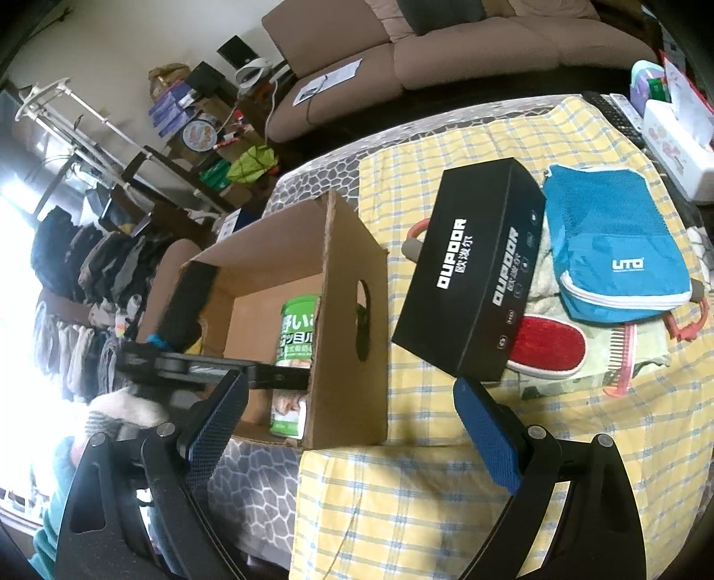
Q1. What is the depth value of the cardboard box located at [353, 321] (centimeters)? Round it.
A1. approximately 25 centimeters

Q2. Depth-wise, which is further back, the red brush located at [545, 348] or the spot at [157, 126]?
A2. the spot at [157, 126]

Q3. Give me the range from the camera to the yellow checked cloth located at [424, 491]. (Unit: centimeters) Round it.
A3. approximately 19 centimeters

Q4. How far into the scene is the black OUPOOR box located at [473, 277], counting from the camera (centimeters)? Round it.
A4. approximately 19 centimeters

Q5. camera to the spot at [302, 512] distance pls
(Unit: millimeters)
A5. approximately 229 millimeters

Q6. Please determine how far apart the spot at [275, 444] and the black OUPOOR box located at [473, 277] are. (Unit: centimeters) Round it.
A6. approximately 20 centimeters

